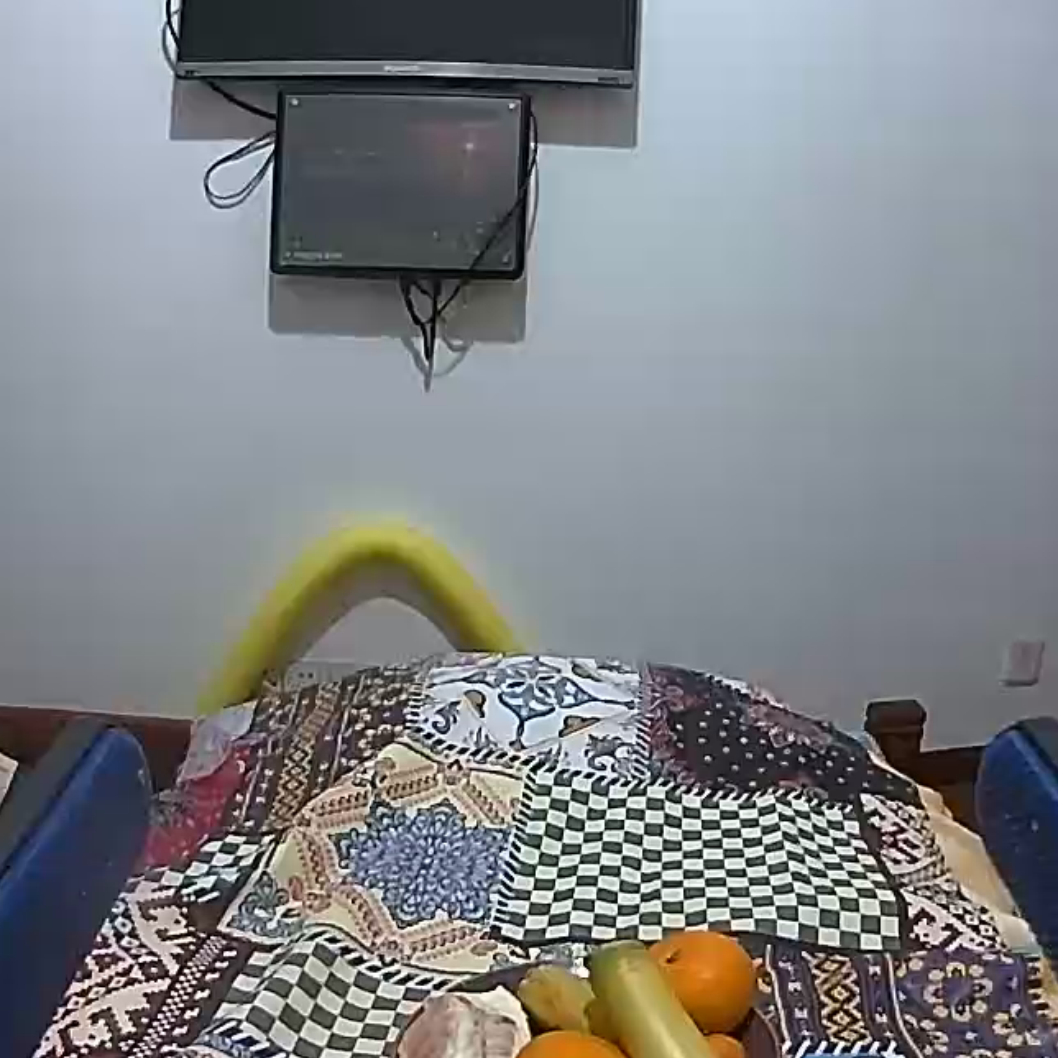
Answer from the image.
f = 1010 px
If the yellow curved tube were perfectly sharp in this shot, would any blur on the yellow-green cylindrical fruit seen at (x=674, y=1034) come from it being behind the focus or in front of the focus?
(a) behind the focus
(b) in front of the focus
=> b
If the camera image were flipped horizontally, on which side of the yellow curved tube would the yellow-green cylindrical fruit seen at (x=674, y=1034) appear, left or right?
(a) right
(b) left
=> b
In a re-render with exponential distance fog, which would show weaker contrast, the yellow curved tube or the yellow-green cylindrical fruit seen at (x=674, y=1034)?
(a) the yellow-green cylindrical fruit
(b) the yellow curved tube
=> b
Spin the picture half a turn in its own plane. Which side of the yellow-green cylindrical fruit seen at (x=674, y=1034) is the yellow curved tube on then, left or right?
(a) left
(b) right
=> b
